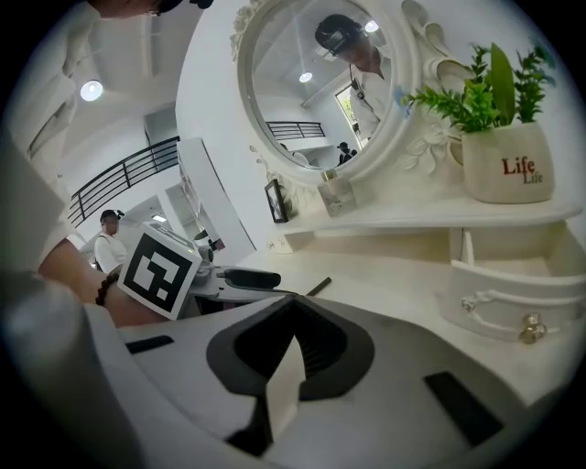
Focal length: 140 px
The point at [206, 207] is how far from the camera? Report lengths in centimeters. 113.9
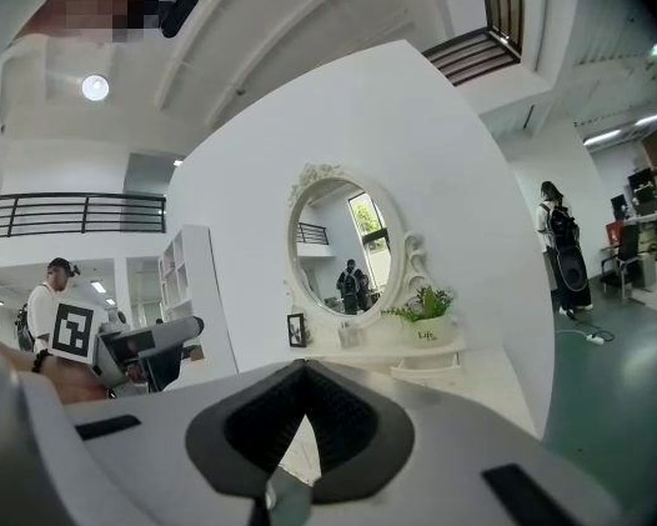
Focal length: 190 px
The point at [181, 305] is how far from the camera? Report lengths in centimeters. 139.2
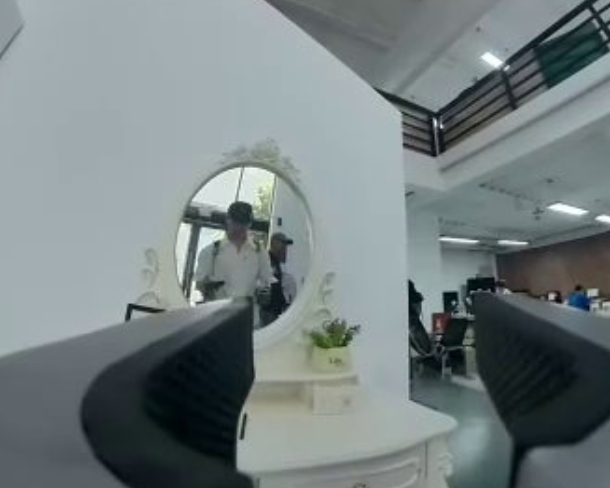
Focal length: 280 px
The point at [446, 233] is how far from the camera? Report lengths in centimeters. 517.9
